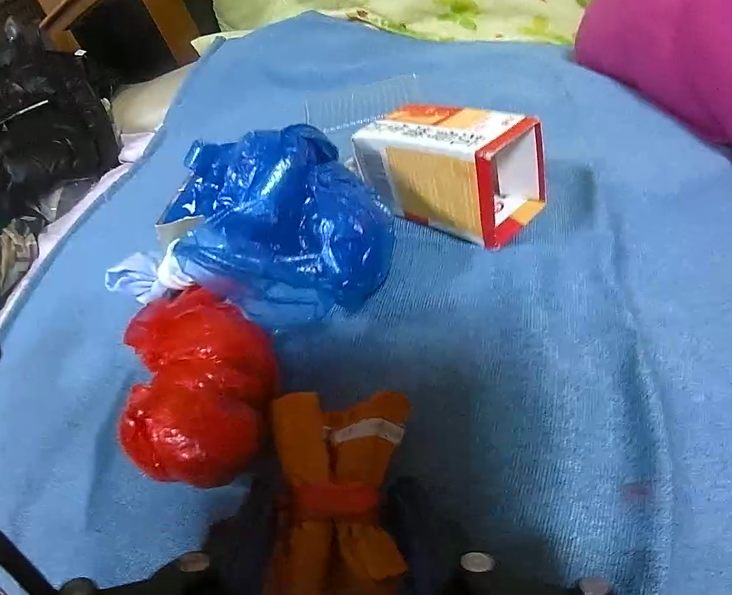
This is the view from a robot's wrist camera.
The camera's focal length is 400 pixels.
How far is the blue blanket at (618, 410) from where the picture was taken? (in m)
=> 0.11 m.
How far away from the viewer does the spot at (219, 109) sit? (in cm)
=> 49 cm.
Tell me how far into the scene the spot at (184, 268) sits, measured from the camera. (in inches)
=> 6 in.
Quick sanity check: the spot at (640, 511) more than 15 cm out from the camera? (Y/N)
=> N.
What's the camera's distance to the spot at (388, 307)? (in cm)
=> 17 cm.
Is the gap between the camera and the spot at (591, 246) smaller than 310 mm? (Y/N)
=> Y.
